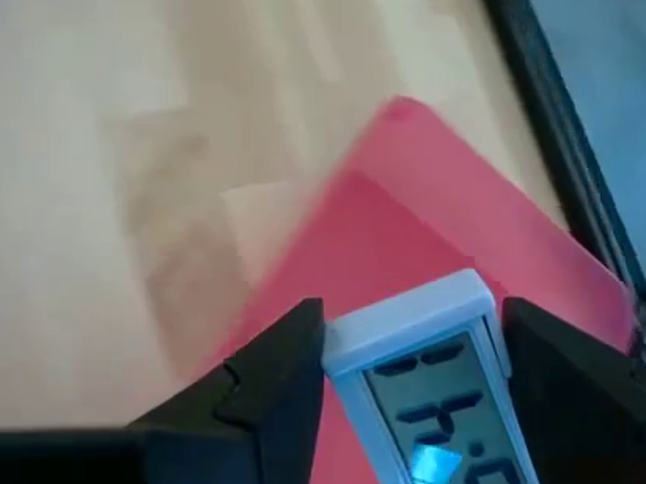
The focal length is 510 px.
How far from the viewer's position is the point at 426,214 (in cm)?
31.2

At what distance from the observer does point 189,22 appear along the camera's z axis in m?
0.285

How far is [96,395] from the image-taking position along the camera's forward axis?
22.8 centimetres

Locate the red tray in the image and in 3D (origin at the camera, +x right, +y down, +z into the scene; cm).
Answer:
(390,190), at (4.2, -3.1, 31.0)

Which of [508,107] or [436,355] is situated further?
[508,107]

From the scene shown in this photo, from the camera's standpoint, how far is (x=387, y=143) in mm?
280

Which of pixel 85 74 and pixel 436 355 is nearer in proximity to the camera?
pixel 436 355

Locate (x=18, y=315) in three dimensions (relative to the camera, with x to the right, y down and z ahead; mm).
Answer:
(-126, 30, 224)

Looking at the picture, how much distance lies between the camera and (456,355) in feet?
0.303

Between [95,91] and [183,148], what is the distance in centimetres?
4.8

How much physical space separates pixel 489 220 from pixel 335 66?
0.134 m

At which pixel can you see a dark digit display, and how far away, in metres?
(420, 387), 0.094 metres

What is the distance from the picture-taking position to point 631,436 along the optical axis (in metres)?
0.059

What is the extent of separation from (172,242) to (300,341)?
184 millimetres

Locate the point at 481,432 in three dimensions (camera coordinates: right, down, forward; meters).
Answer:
(0.030, 0.036, 0.095)

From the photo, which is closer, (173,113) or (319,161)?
(173,113)

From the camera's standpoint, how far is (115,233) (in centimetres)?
24.6

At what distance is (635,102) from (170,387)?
7.122ft

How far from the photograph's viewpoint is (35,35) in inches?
9.94
